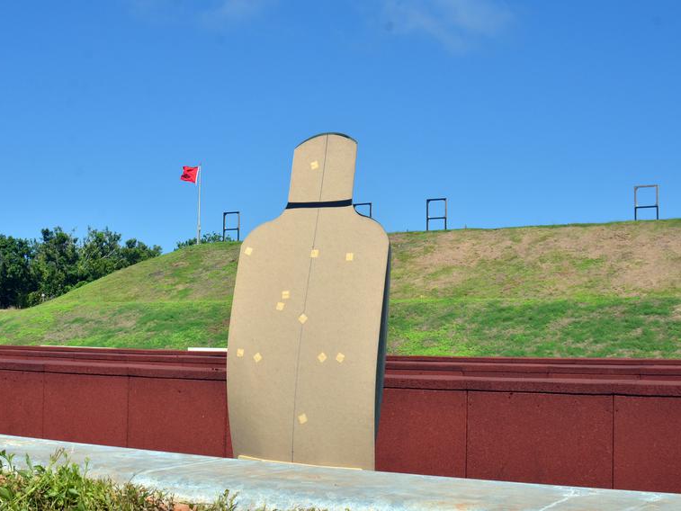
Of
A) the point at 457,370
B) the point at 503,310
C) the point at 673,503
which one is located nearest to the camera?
the point at 673,503

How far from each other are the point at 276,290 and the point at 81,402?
388cm

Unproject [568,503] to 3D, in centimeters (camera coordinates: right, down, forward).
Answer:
(107, 116, 381)

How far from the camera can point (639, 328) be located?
2967cm

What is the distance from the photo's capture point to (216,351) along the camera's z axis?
644 inches

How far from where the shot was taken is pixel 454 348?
98.1ft

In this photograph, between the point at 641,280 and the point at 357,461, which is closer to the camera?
the point at 357,461

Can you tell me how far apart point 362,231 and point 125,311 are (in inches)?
1397

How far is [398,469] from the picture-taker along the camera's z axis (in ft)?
24.9

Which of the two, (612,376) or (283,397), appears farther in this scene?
(612,376)

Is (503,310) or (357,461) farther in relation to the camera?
(503,310)

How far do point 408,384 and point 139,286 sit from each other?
41.8 metres

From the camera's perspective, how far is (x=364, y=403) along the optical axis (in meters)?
6.02

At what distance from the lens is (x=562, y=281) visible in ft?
124

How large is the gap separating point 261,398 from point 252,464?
1221 millimetres

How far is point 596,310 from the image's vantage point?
3225 centimetres

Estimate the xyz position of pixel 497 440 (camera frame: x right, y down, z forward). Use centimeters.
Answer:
(142, 168, 737)

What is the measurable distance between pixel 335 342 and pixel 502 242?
40.6 metres

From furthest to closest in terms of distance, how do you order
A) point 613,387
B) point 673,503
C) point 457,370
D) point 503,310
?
point 503,310
point 457,370
point 613,387
point 673,503

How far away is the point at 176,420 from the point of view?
845 centimetres

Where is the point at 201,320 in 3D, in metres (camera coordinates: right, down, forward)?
(-6.27, 2.95, 36.32)

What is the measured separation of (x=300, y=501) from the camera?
159 inches

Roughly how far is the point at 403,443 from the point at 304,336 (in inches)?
77.6
